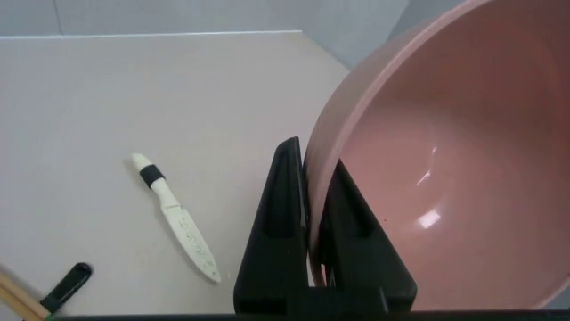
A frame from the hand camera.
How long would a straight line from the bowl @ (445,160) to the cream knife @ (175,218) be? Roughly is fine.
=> 275 mm
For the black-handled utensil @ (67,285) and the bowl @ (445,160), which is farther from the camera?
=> the black-handled utensil
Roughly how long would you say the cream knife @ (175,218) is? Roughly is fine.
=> 176 mm
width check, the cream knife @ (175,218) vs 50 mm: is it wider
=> no
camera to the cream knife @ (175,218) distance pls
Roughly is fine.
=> 325 mm
